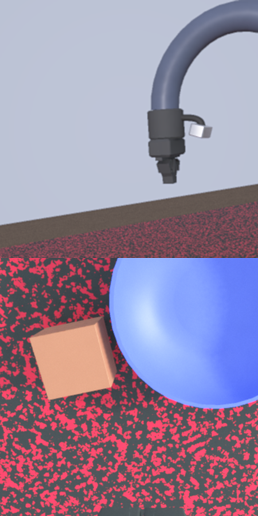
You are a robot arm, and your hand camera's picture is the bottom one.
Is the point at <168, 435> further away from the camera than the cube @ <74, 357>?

Yes.

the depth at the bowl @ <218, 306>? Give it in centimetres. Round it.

33 centimetres.

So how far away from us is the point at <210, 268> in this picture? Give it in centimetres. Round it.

33 centimetres.

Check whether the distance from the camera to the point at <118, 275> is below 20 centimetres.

No.

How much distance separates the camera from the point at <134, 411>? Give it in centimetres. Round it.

37 centimetres.

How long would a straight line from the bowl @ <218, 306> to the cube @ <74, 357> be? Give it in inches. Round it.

5 inches.

